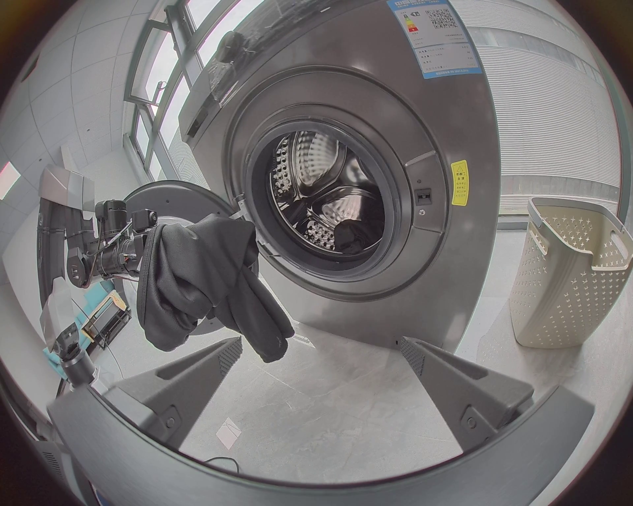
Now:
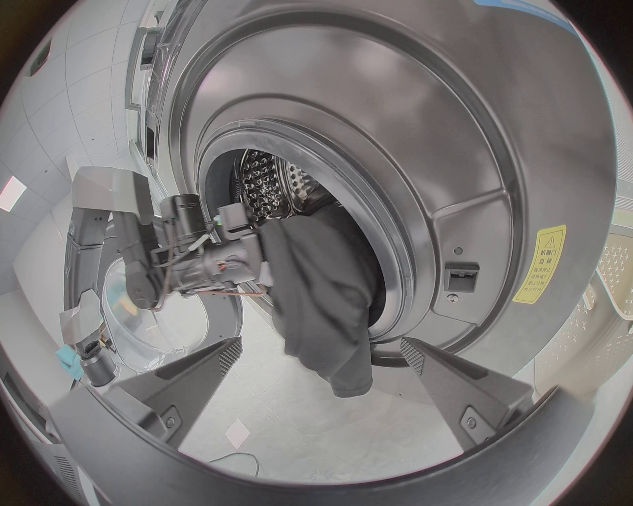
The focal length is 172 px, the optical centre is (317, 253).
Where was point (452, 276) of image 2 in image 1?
[419, 197]
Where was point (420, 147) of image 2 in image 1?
[398, 136]
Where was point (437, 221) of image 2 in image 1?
[407, 167]
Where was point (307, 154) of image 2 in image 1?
[348, 137]
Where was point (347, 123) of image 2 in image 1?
[369, 125]
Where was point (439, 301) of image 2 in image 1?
[415, 215]
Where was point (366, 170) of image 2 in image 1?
[376, 145]
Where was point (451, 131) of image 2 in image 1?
[410, 129]
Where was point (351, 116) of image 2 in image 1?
[371, 122]
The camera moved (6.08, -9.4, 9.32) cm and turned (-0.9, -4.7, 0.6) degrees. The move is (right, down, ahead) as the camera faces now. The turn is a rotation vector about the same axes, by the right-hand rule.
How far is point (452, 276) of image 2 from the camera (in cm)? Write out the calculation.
Same point in image 1: (419, 197)
Lens distortion: too large to triangulate
Depth ~ 9.4 cm
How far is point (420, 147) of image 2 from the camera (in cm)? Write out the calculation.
Same point in image 1: (398, 136)
Lens distortion: too large to triangulate
Depth ~ 6.4 cm
